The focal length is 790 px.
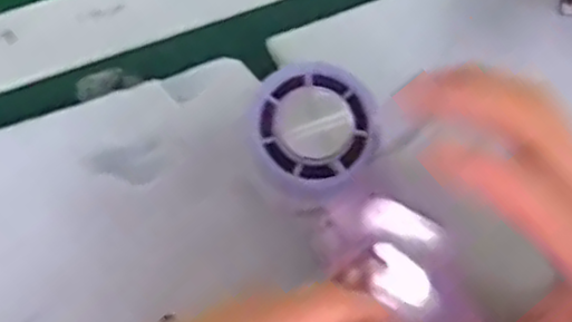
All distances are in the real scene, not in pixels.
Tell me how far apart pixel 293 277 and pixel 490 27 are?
0.169m

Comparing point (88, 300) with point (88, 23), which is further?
point (88, 23)

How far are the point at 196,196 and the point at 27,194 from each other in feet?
0.255

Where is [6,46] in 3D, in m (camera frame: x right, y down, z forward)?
(-0.138, -0.057, 0.399)

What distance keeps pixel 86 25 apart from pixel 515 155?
0.241m

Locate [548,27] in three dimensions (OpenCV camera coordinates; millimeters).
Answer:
(132, -67, 393)

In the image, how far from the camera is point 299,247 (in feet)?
1.102

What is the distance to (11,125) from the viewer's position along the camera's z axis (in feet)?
1.255

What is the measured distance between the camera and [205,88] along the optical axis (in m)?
0.385

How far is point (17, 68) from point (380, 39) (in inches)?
7.10

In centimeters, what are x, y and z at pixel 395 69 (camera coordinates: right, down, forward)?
(5.5, -4.6, 39.2)

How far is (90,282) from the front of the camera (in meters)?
0.345

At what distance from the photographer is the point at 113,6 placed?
1.344 ft

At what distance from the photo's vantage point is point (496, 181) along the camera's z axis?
0.258m

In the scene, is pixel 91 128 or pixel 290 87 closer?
pixel 290 87

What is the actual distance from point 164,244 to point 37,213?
0.202ft

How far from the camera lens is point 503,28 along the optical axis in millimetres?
399

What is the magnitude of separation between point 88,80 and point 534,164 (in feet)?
0.754

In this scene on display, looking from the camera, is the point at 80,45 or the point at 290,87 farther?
the point at 80,45

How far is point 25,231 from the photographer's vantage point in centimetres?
35.7

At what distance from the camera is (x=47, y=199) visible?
36.5 cm
